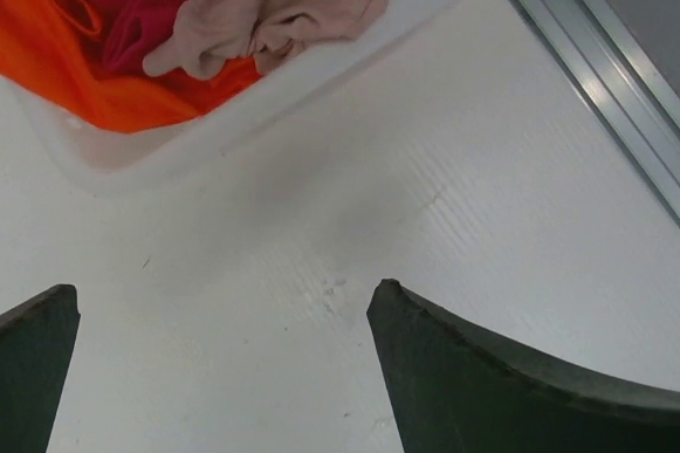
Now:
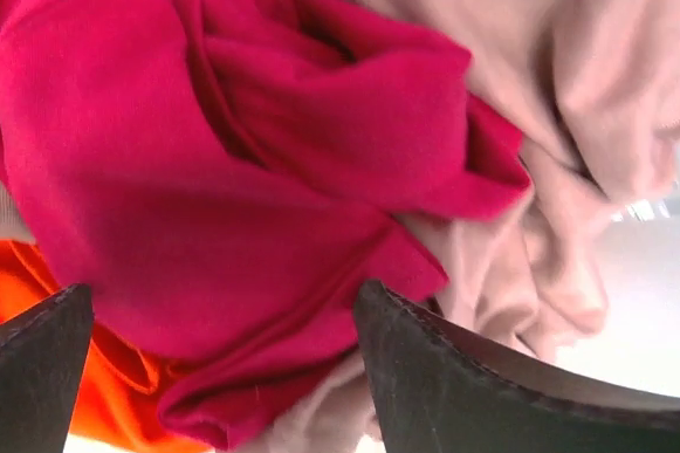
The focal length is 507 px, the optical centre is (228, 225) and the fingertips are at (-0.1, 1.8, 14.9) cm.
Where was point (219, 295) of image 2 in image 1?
out of view
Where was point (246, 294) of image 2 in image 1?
out of view
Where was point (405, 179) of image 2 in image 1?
out of view
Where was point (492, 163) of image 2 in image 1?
out of view
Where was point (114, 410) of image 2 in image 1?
[68, 54]
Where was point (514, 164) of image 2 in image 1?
out of view
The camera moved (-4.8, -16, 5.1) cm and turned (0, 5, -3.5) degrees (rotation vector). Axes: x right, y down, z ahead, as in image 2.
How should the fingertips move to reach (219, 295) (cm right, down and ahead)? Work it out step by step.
In image 1: out of view, so can't triangulate
Depth by eye ≈ 16.0 cm
Right of the camera = (x − centre x) × depth ÷ focal length = (219 − 228) × 16.0 ÷ 507 = -0.3 cm
Down from the camera = (y − centre y) × depth ÷ focal length = (295 − 225) × 16.0 ÷ 507 = 2.2 cm
Offset = (right, down, depth) − fingertips = (-0.3, 2.2, 16.0) − (-0.1, 1.8, 14.9) = (-0.2, 0.4, 1.1) cm
Between the fingers? maybe
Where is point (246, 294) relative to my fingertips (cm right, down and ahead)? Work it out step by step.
In image 1: out of view, so can't triangulate
Depth by eye ≈ 16.0 cm
Right of the camera = (x − centre x) × depth ÷ focal length = (246 − 228) × 16.0 ÷ 507 = 0.6 cm
Down from the camera = (y − centre y) × depth ÷ focal length = (294 − 225) × 16.0 ÷ 507 = 2.2 cm
Offset = (right, down, depth) − fingertips = (0.6, 2.2, 16.0) − (-0.1, 1.8, 14.9) = (0.7, 0.4, 1.1) cm
Between the fingers? maybe
